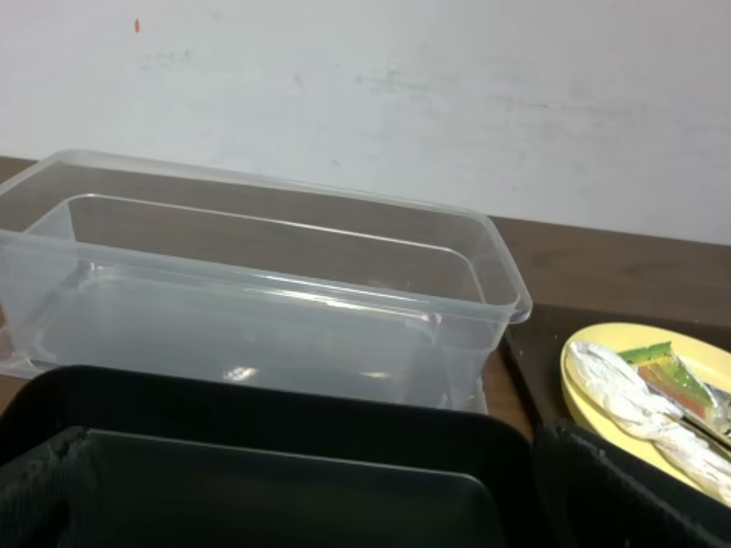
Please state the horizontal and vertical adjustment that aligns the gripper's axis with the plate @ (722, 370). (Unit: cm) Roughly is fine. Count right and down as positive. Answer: [31, 16]
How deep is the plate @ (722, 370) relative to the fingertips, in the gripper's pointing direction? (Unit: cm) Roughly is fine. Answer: 24
